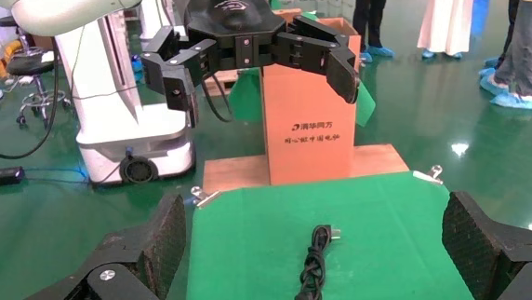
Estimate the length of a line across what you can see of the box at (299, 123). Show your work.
Actual size ~ 42.3 cm
Opposite edges: (265, 125), (355, 121)
Size in the image = sqrt((355 - 265)**2 + (125 - 121)**2) = 90 px
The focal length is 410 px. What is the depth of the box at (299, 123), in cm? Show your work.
Depth = focal length * actual size / size in the image = 410 * 42.3 / 90 = 192.7 cm
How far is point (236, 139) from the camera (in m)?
2.65
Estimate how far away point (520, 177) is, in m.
2.09
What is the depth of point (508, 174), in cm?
211.1
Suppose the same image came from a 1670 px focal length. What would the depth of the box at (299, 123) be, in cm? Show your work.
Depth = focal length * actual size / size in the image = 1670 * 42.3 / 90 = 784.9 cm
